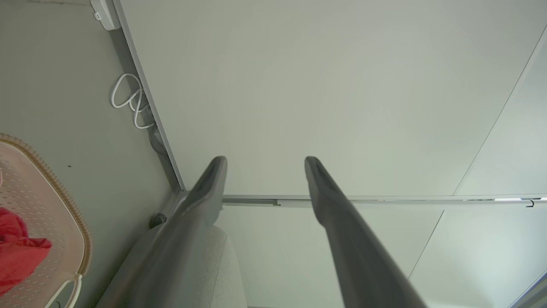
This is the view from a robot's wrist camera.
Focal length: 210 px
depth of the basket near 64,201

34.0 cm.

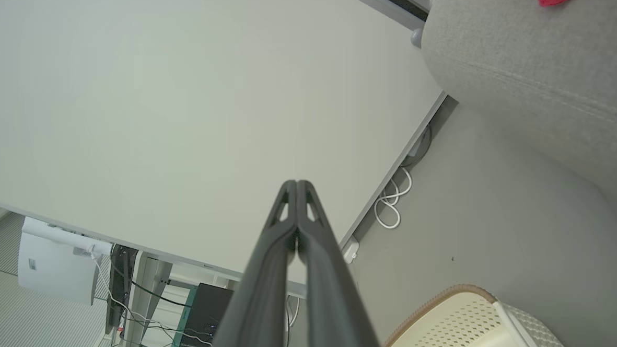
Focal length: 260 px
depth of the basket near 468,323

44.2 cm.

